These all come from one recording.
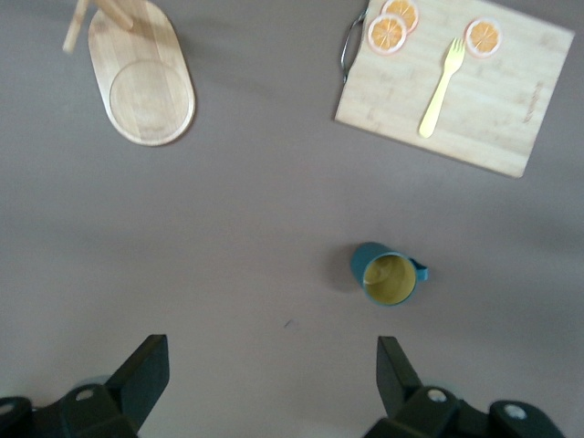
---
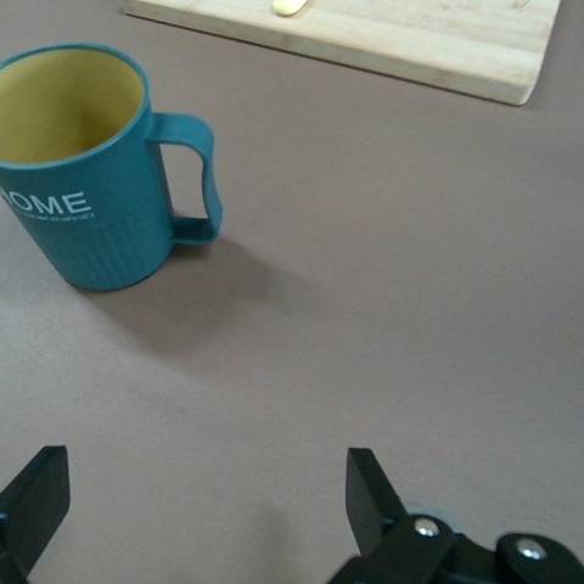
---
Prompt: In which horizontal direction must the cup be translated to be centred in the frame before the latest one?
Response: Left.

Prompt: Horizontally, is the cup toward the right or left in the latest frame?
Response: Left.

